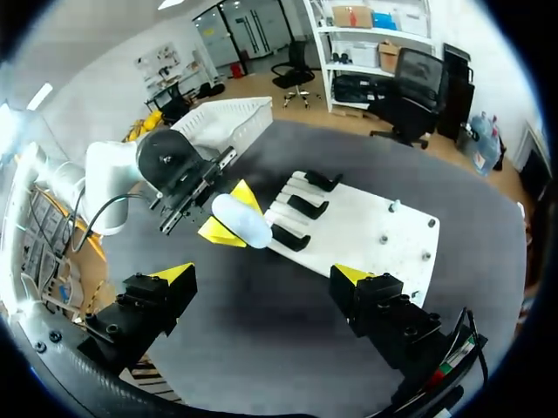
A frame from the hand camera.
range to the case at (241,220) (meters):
0.136
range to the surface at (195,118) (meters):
0.616
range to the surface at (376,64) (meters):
1.085
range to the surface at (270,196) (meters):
0.355
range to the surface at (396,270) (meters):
0.202
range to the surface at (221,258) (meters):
0.302
